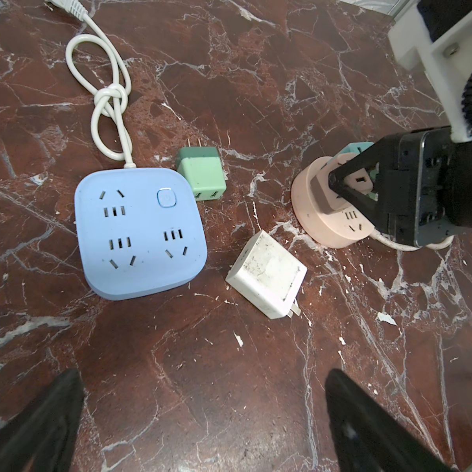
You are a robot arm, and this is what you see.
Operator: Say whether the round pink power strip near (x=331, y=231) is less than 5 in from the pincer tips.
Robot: No.
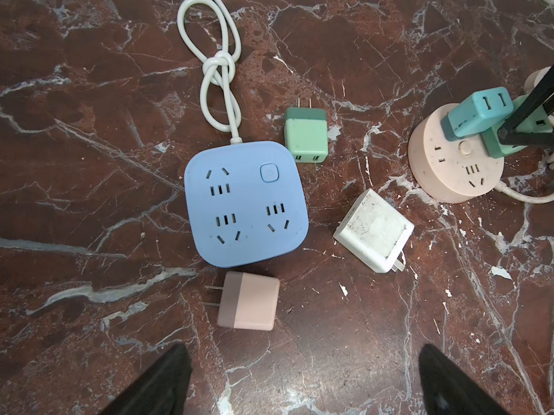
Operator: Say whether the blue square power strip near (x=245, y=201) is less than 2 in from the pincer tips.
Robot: No.
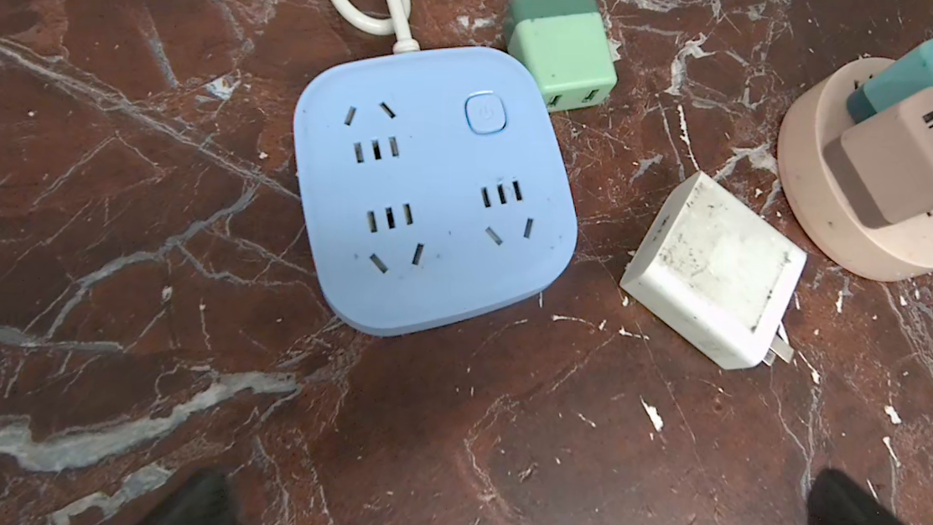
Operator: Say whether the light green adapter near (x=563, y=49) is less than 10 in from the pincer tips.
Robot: Yes.
